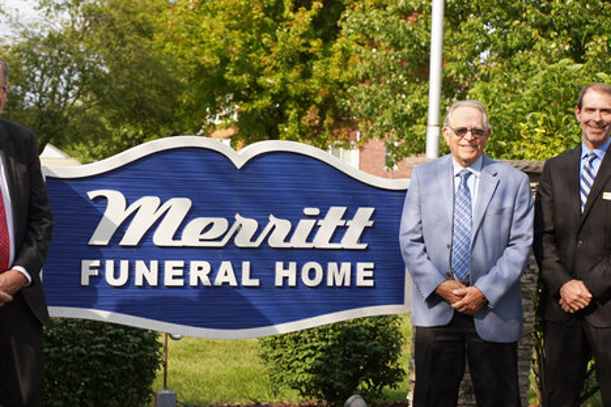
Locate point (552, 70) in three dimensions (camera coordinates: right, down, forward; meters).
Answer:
(1.93, -1.05, 7.52)

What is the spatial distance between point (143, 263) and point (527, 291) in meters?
2.27

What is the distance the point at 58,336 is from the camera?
5.27 m

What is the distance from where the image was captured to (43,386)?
5.22 metres

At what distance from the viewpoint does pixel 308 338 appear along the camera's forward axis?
6.44 meters

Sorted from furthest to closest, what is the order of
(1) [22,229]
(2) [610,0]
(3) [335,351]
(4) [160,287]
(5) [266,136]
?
1. (5) [266,136]
2. (2) [610,0]
3. (3) [335,351]
4. (4) [160,287]
5. (1) [22,229]

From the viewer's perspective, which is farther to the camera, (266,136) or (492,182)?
(266,136)

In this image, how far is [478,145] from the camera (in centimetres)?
492

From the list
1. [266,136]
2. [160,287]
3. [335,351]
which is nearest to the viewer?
[160,287]

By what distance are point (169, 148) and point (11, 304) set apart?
125 cm

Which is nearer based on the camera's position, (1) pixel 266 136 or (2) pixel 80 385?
(2) pixel 80 385

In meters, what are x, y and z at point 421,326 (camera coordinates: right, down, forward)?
(0.61, 0.65, 4.96)

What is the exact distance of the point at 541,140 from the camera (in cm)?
688

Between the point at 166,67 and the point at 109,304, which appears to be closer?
the point at 109,304

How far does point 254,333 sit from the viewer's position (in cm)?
512

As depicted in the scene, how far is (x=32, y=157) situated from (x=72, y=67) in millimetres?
25765

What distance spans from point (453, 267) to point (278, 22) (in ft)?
63.8

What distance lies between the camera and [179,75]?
26.8m

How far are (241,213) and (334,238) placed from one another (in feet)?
1.93

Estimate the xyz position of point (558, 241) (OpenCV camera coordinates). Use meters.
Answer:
(1.37, 0.21, 5.18)

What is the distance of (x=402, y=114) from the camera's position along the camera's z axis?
1884 centimetres

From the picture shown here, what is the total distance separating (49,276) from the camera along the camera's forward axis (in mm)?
4606

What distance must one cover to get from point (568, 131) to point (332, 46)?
16636 millimetres
